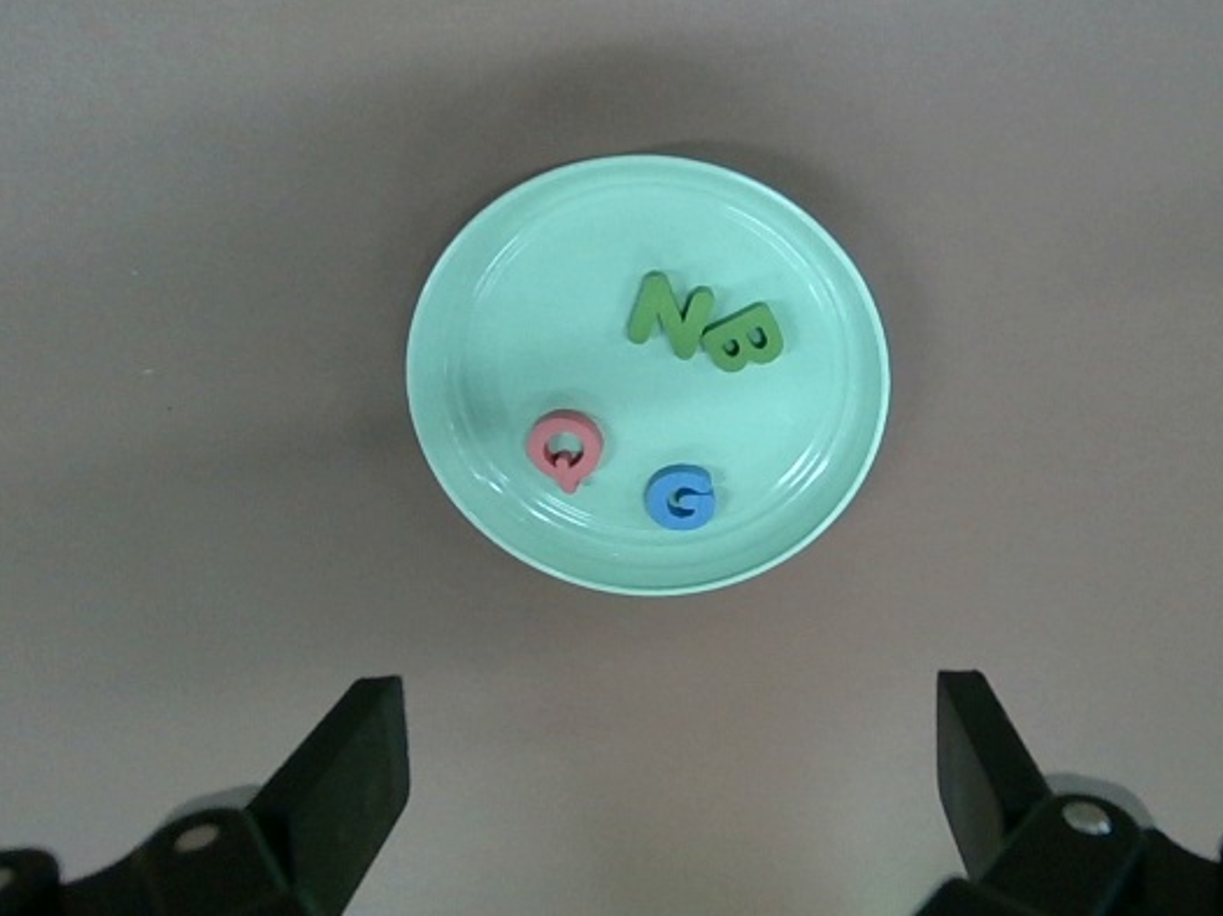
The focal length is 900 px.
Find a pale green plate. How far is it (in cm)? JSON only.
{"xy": [526, 301], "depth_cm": 37.7}
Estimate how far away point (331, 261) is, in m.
0.373
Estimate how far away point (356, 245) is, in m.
0.370
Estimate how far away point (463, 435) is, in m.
0.390
